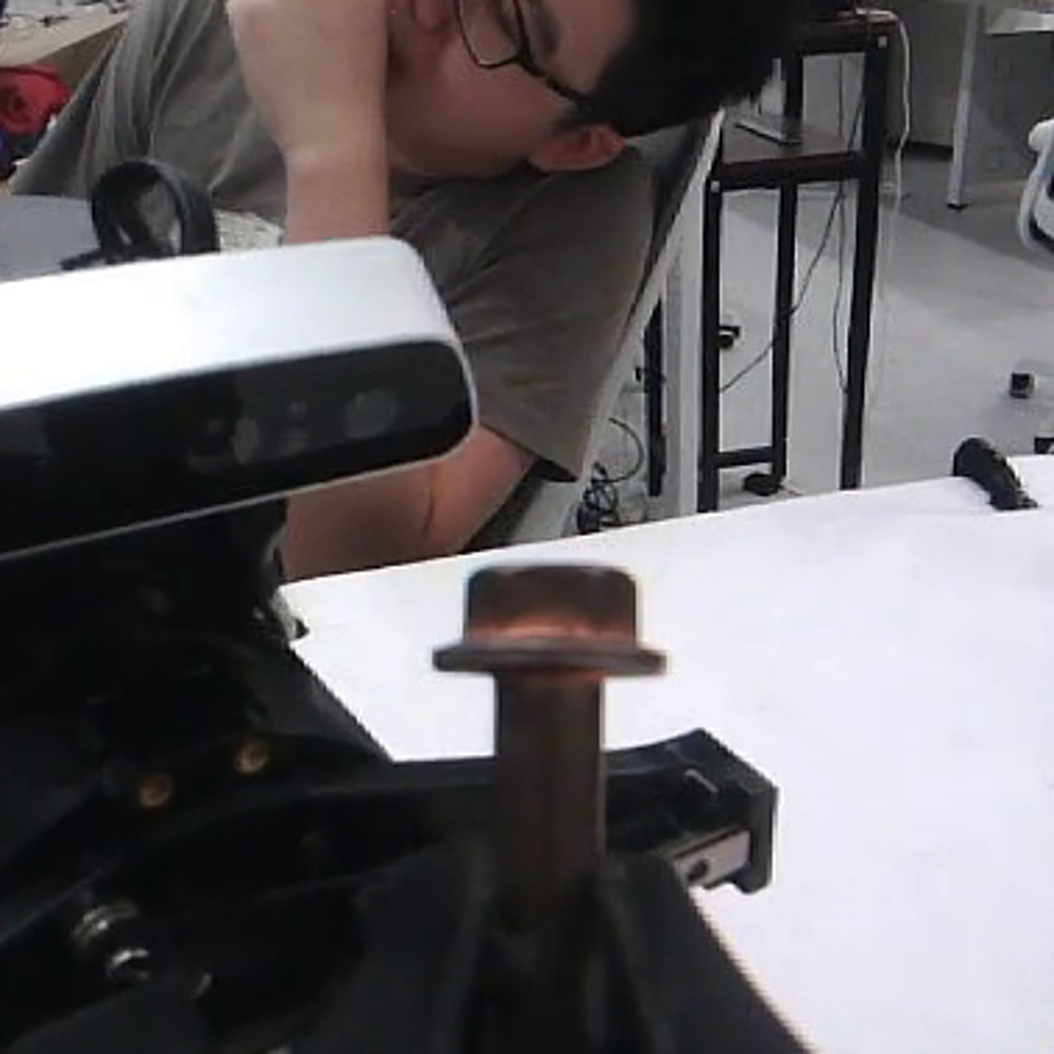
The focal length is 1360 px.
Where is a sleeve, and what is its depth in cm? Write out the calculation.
Pixel: (542, 302)
Opposite edges: (501, 434), (580, 175)
Apparent size = sqrt((580 - 501)**2 + (434 - 175)**2) = 271 px
Real size ~ 15.5 cm
Distance from the camera = focal length * real size / apparent size = 1360 * 15.5 / 271 = 77.8 cm
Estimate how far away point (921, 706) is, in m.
0.58
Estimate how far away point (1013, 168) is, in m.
4.68
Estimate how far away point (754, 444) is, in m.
2.69
